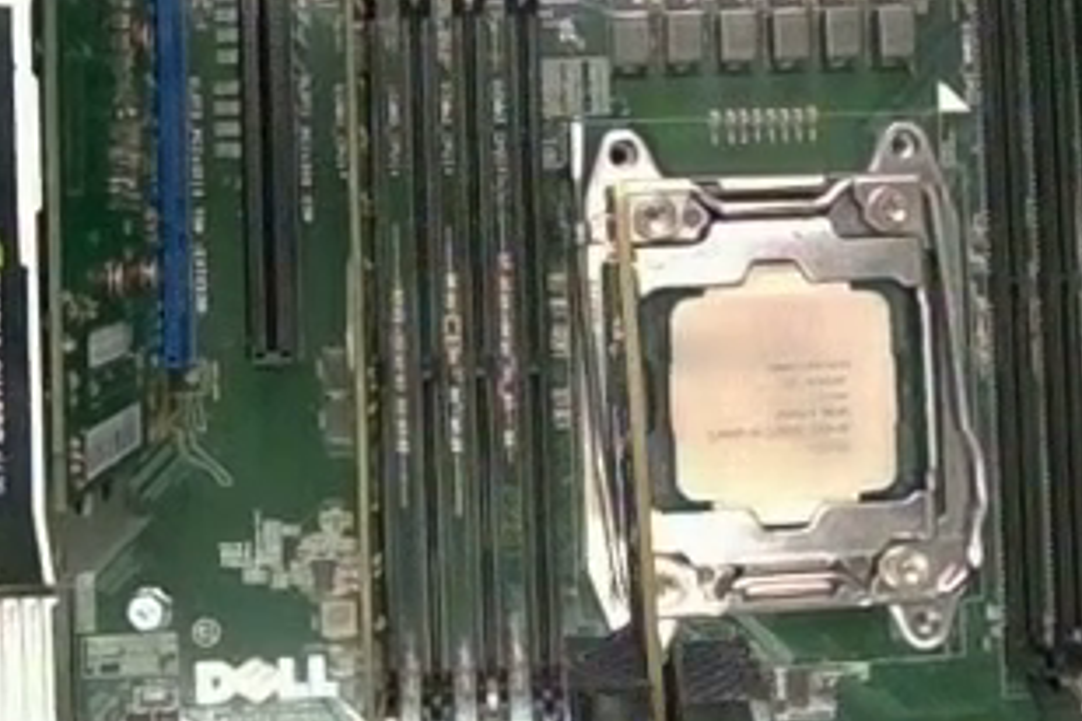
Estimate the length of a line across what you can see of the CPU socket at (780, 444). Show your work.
Real size ≈ 8.3 cm
Edge pixels: (777, 178), (783, 612)
Apparent size = √((783 - 777)² + (612 - 178)²) = 434 px
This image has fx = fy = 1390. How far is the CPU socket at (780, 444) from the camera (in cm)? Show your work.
Depth = focal length · real size / apparent size = 1390 · 8.3 / 434 = 26.6 cm
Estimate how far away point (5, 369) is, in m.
0.19
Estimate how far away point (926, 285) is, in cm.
27.1
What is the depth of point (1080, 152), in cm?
27.7
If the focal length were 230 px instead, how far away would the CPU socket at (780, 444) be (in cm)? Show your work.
Depth = focal length · real size / apparent size = 230 · 8.3 / 434 = 4.4 cm
